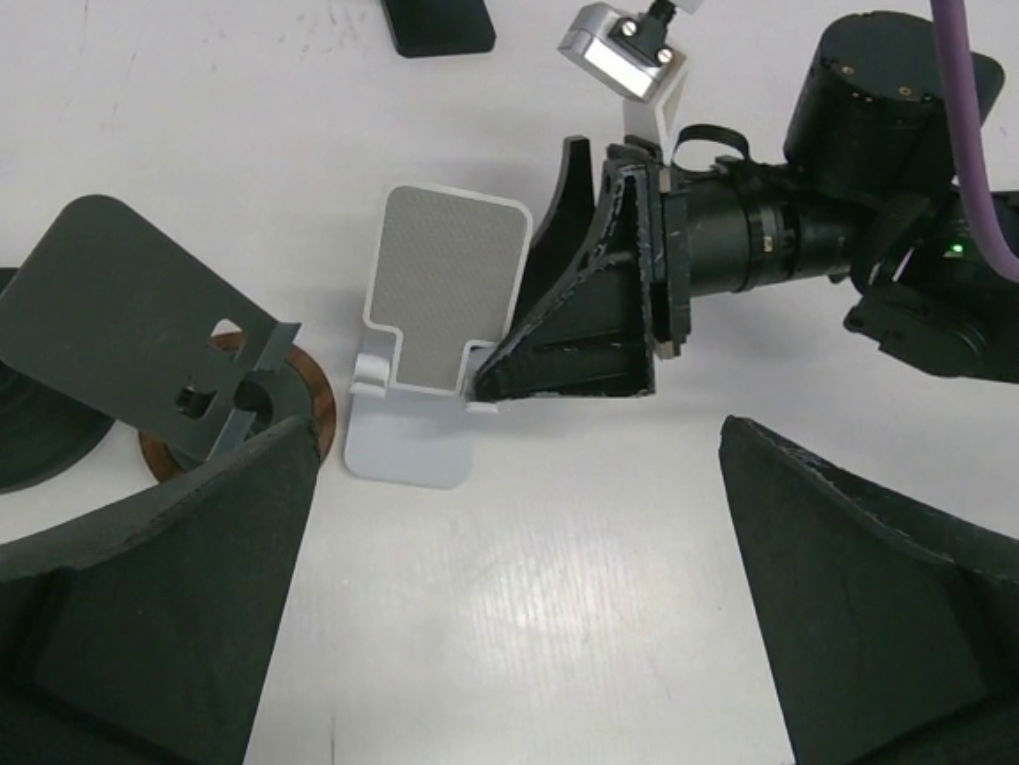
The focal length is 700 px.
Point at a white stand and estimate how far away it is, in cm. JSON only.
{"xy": [437, 278], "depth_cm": 29.8}
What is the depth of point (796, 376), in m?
0.436
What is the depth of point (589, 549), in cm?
36.8
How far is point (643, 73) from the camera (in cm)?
27.7
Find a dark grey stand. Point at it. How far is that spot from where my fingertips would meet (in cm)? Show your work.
Where the fingertips would meet: at (518, 431), depth ≈ 14.9 cm
Dark grey stand: at (133, 332), depth ≈ 25.1 cm
Forward = object depth - fingertip depth = 25.1 - 14.9 = 10.2 cm
Right of the fingertips ≈ -14.1 cm
Down from the fingertips ≈ -2.4 cm
Straight-line distance = √(forward² + right² + down²) = √(10.2² + (-14.1)² + (-2.4)²) = 17.6 cm
